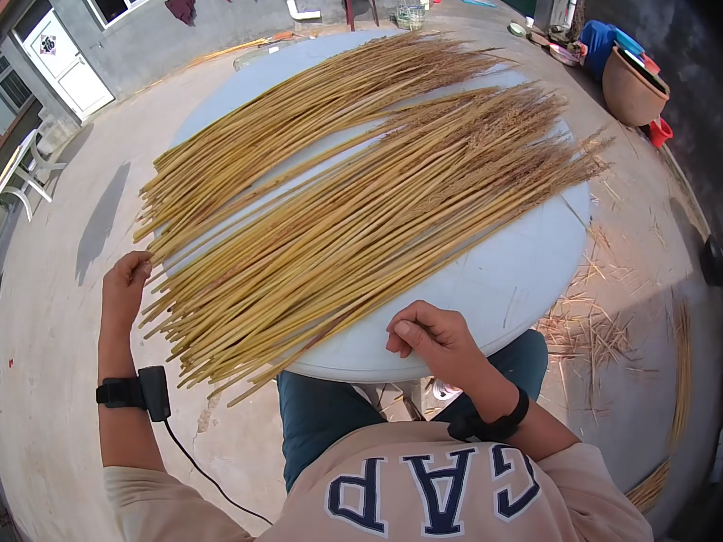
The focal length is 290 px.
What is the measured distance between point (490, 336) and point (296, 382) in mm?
387

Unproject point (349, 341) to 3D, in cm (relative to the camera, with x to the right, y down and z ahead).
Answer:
(-1.3, 8.2, 33.3)

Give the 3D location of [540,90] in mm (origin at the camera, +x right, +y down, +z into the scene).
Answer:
(427, -412, 474)

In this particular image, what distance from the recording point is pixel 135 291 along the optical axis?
28.3 cm

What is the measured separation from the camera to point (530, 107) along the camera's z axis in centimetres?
42.8

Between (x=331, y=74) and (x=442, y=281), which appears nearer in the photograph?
(x=442, y=281)

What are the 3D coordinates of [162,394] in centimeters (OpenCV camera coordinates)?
(-23.5, 15.1, 26.2)

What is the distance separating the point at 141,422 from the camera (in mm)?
239

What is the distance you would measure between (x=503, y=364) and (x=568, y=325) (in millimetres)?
749

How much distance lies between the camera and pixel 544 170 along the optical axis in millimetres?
382

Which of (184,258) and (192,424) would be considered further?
(192,424)

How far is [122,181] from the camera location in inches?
55.89

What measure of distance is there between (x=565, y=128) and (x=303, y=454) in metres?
0.806

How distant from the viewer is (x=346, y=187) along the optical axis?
1.291 feet

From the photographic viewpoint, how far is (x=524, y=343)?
1.729ft

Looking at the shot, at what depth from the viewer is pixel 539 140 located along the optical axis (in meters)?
0.424

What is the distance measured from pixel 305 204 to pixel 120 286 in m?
0.277

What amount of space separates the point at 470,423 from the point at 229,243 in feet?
1.351

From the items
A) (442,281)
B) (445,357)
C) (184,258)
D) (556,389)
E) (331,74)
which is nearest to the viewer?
(445,357)

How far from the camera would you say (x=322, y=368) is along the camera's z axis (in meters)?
0.327

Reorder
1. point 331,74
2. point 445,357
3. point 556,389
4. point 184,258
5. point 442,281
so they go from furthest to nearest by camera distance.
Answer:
point 556,389, point 331,74, point 184,258, point 442,281, point 445,357

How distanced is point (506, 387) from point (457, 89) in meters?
0.527
